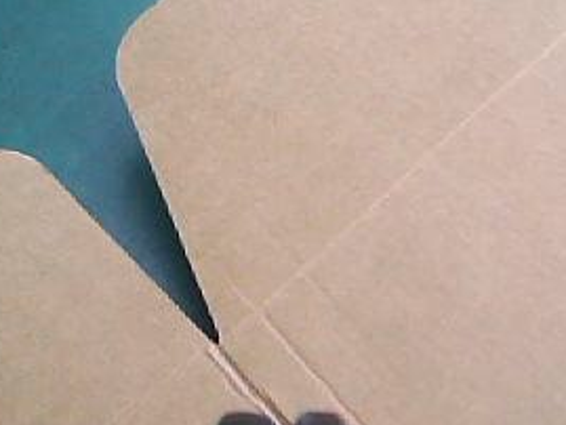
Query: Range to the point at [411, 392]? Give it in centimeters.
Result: 29.1
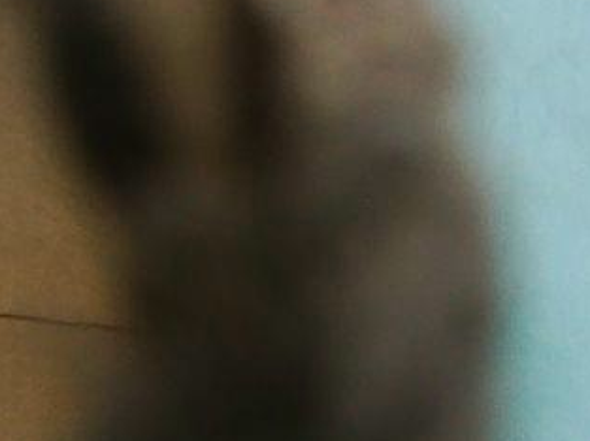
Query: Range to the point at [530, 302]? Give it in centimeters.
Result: 25.8
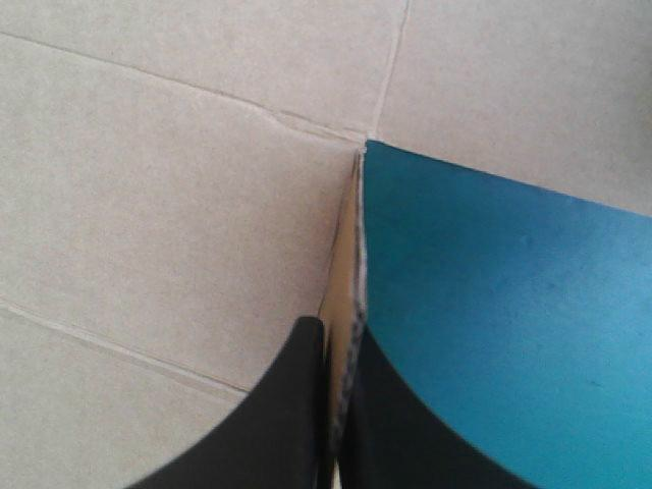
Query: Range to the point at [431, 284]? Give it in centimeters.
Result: 14.8
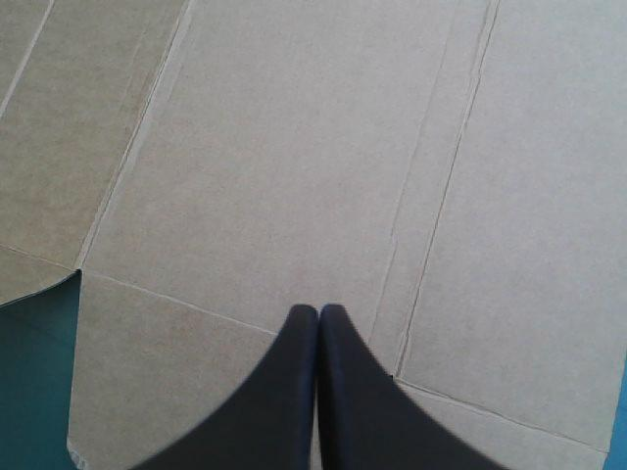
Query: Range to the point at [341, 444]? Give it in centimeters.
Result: 6.5
